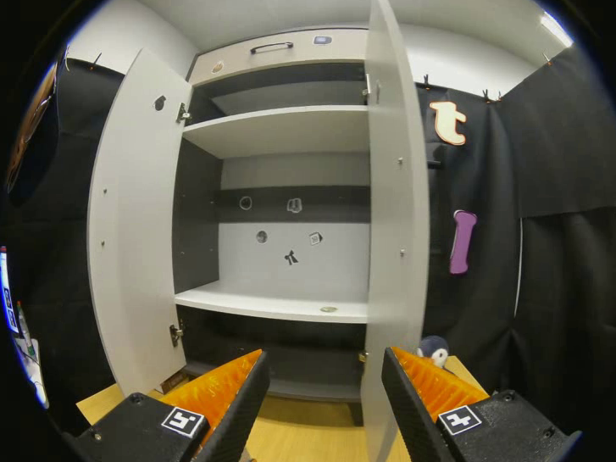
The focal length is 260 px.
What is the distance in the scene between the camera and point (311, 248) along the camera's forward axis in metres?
0.778

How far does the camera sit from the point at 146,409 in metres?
0.056

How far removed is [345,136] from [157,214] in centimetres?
50.1

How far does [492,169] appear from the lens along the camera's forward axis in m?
0.912

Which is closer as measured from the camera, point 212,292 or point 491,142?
point 212,292

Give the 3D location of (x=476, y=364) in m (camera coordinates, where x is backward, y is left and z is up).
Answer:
(-0.879, -0.840, -0.711)

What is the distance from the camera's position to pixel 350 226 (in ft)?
2.485

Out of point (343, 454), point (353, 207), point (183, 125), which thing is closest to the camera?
point (343, 454)

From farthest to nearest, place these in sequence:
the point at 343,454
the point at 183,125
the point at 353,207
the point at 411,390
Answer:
the point at 353,207, the point at 183,125, the point at 343,454, the point at 411,390

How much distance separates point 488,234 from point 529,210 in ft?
0.918

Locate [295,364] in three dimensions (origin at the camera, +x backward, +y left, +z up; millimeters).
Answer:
(-596, 38, -399)

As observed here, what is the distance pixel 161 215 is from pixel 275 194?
1.235 feet

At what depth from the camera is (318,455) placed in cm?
30.8

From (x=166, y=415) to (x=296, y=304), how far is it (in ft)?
1.727

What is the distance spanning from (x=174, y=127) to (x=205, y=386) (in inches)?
25.22

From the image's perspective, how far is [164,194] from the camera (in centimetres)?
53.1

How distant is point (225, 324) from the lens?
2.610 ft

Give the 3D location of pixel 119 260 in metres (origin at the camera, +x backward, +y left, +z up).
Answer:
(-0.393, 0.374, -0.048)

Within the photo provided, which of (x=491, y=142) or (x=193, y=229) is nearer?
(x=193, y=229)

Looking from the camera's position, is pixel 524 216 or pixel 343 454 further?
pixel 524 216

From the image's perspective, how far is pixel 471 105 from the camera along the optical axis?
92.9cm

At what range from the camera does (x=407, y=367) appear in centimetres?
11.1

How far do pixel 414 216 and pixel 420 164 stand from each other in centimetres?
5.8
